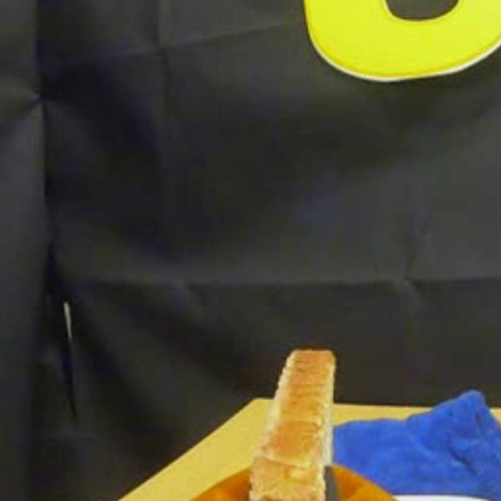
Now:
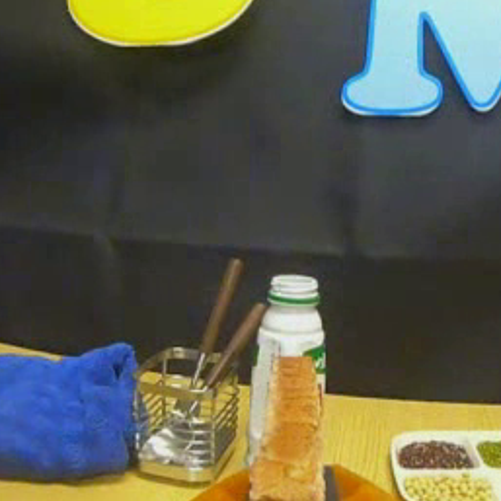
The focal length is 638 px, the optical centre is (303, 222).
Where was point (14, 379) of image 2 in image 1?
[377, 445]
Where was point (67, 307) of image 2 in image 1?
[375, 358]
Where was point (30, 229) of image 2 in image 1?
[324, 280]
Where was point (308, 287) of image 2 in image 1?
out of view
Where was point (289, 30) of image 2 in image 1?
out of view
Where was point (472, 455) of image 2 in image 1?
out of view
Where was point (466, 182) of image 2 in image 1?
out of view
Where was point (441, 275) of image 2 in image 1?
out of view
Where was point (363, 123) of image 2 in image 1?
out of view
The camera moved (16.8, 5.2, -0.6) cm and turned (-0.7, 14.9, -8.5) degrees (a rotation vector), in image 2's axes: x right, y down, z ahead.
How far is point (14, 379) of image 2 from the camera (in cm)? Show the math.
Match in image 1: (377, 445)
Lens distortion: too large to triangulate
Depth by eye ≈ 51.1 cm
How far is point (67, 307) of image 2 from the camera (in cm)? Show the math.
Match in image 1: (375, 358)
Lens distortion: too large to triangulate
Depth by eye ≈ 79.1 cm
